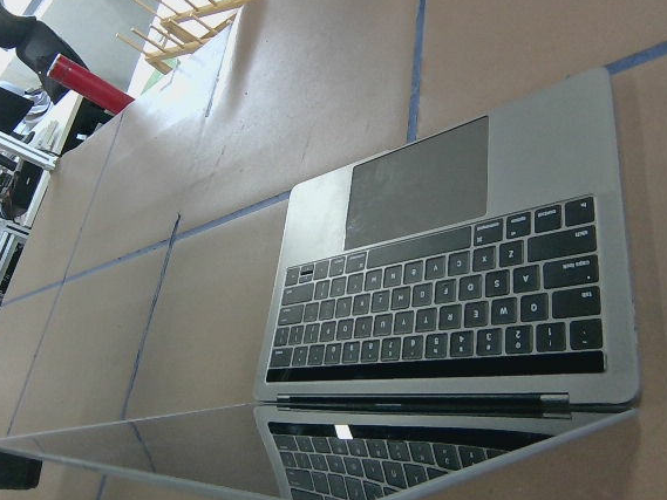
(1) Of the surface at (191,155) and the surface at (521,246), which is a longer way from the camera?
Solution: Probably the surface at (191,155).
(2) What's the 3D distance the surface at (35,327) to the surface at (191,155), in millimetres?
Solution: Estimated: 503 millimetres.
(3) Distance from camera: which is greater, the surface at (305,452) or the surface at (35,327)?
Solution: My answer is the surface at (35,327).
(4) Camera-to-surface at (655,437) range, in millimetres?
Solution: 260 millimetres, roughly.
(5) Find the depth of the surface at (11,349). [millimetres]
Solution: 1083 millimetres or so.
(6) What depth does the camera see the surface at (623,74) at, in millimetres?
Solution: Looks like 344 millimetres.
